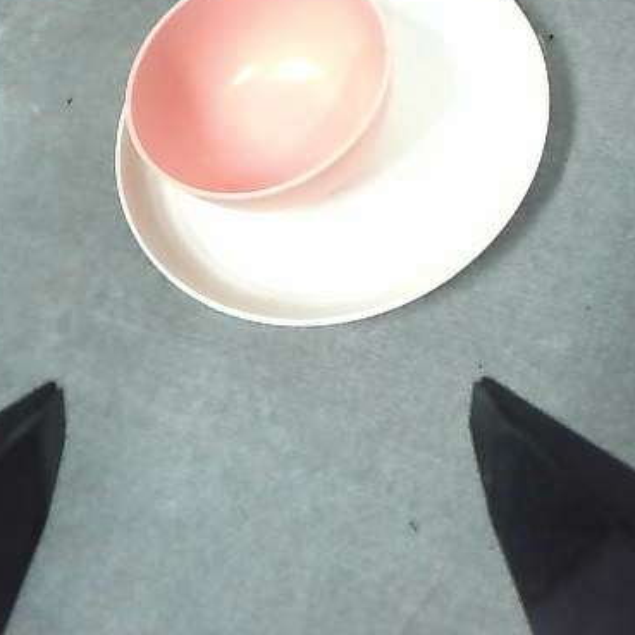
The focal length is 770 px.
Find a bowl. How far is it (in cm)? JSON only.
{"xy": [255, 74], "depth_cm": 39.7}
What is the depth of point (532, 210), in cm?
33.5
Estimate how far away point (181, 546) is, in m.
0.321
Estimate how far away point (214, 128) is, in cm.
38.6
